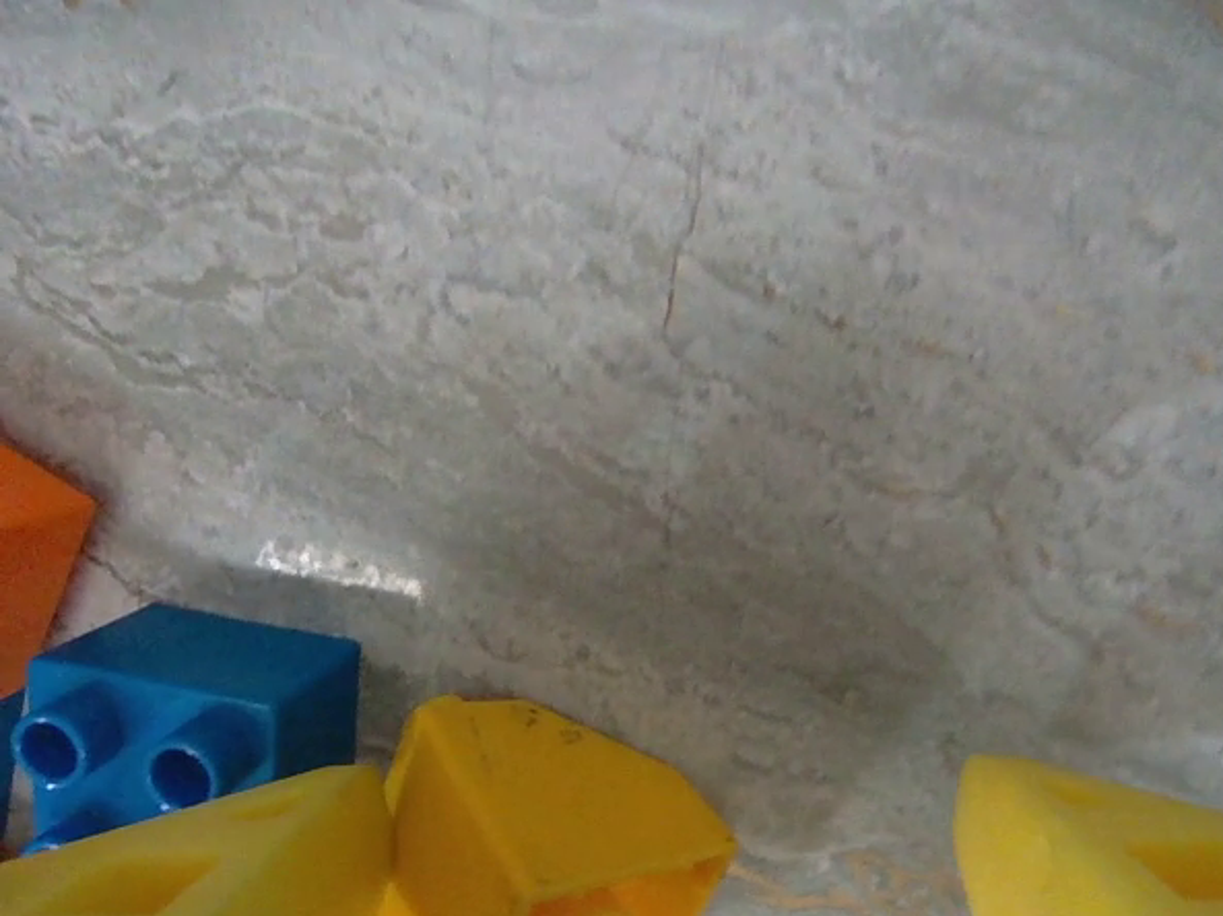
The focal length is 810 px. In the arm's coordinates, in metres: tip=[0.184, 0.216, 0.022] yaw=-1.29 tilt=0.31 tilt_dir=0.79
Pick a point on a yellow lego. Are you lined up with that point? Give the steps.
Yellow lego: pixel (541, 855)
Where the gripper would land: (671, 801)
Offset right in the image ≈ -0.011 m
Offset up in the image ≈ 0.001 m
Image right, in the arm's axes = (cos(yaw), sin(yaw)) = (cos(-1.29), sin(-1.29)) = (0.277, -0.961)
Image up, in the arm's axes = (-sin(yaw), cos(yaw)) = (0.961, 0.277)
Move = offset right * image right + offset up * image up = -0.011 * (0.277, -0.961) + 0.001 * (0.961, 0.277) = (-0.002, 0.011) m
Goal = tip + move = (0.184, 0.216) + (-0.002, 0.011) = (0.182, 0.227) m
Length of the move = sqrt((-0.002)^2 + 0.011^2) = 0.011 m
Lined up (within 0.02 m)? 0.011 < 0.02, so yes
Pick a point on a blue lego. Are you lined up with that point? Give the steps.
Blue lego: pixel (176, 712)
Where the gripper would land: (671, 801)
Offset right in the image ≈ -0.056 m
Offset up in the image ≈ 0.011 m
Image right, in the arm's axes = (cos(yaw), sin(yaw)) = (cos(-1.29), sin(-1.29)) = (0.277, -0.961)
Image up, in the arm's axes = (-sin(yaw), cos(yaw)) = (0.961, 0.277)
Move = offset right * image right + offset up * image up = -0.056 * (0.277, -0.961) + 0.011 * (0.961, 0.277) = (-0.005, 0.057) m
Goal = tip + move = (0.184, 0.216) + (-0.005, 0.057) = (0.179, 0.273) m
Length of the move = sqrt((-0.005)^2 + 0.057^2) = 0.057 m
Lined up (within 0.02 m)? 0.057 >= 0.02, so no
